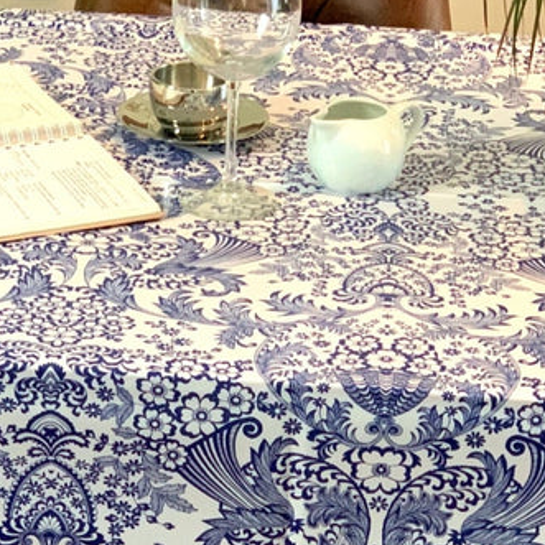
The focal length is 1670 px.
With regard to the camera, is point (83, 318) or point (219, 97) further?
point (219, 97)

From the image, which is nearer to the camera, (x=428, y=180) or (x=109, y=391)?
(x=109, y=391)

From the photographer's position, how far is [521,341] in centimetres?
108

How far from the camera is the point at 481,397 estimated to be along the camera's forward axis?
1.02 metres

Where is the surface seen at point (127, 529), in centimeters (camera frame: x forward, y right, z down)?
(106, -9, 16)

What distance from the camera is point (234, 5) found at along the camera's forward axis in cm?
121

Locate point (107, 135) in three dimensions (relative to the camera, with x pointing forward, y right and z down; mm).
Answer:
(1390, -137, -114)

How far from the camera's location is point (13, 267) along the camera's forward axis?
1.14 metres

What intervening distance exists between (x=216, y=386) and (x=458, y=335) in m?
0.17

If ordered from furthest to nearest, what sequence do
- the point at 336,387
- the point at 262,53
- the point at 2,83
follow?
the point at 2,83, the point at 262,53, the point at 336,387

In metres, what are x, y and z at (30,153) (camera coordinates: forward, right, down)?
(1.33, -0.19, -0.10)

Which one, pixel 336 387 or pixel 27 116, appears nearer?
pixel 336 387

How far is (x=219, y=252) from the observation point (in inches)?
46.8

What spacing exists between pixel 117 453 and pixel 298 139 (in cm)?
45

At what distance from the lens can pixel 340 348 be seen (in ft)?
3.48

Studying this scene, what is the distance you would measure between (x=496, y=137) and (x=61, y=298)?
0.48 metres

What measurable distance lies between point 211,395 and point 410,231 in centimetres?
29

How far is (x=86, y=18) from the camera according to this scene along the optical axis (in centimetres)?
168

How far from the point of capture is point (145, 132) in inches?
54.7

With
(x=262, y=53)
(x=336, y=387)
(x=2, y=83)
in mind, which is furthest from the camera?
(x=2, y=83)

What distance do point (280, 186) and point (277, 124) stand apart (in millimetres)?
144

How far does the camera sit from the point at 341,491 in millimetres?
1048

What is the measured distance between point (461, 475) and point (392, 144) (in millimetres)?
343
